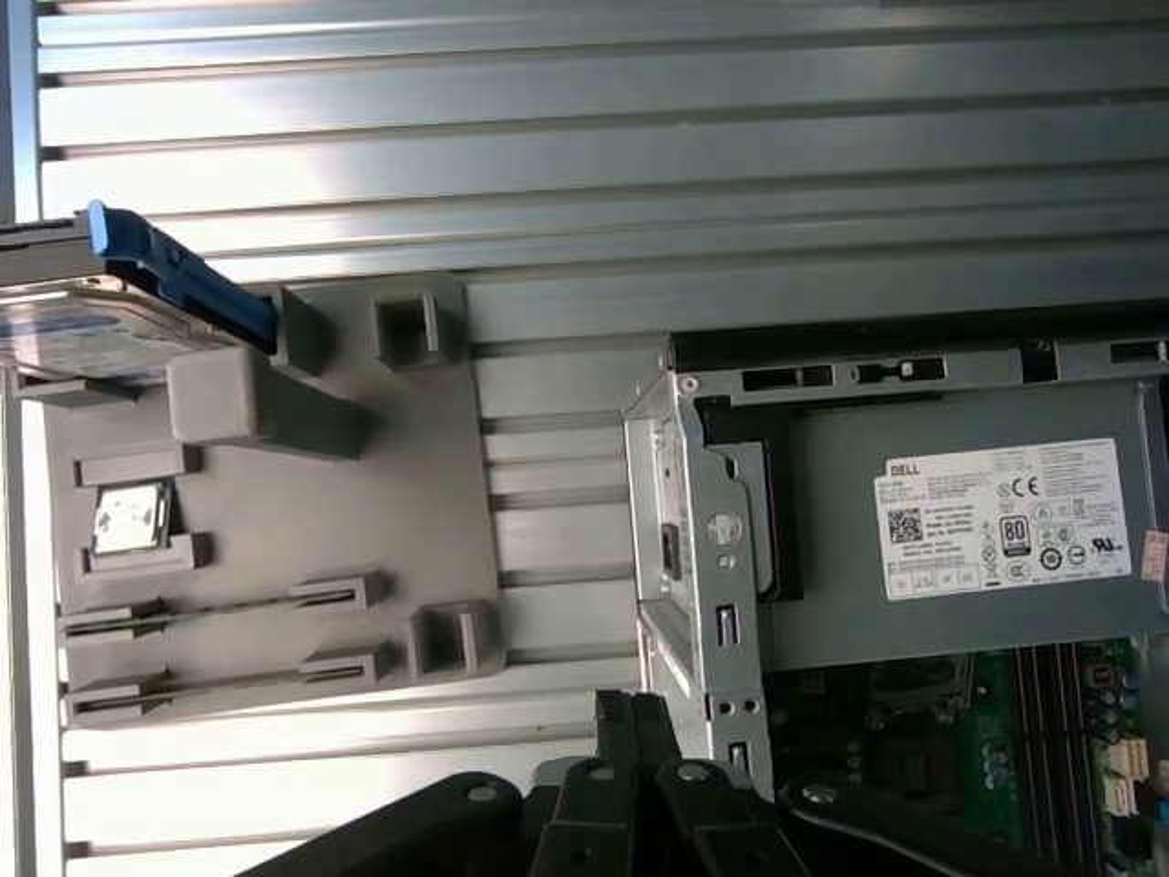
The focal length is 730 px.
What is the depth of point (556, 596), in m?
0.371
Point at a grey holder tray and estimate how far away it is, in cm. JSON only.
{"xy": [322, 567], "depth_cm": 36.2}
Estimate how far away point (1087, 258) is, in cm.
38.6
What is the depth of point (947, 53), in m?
0.390
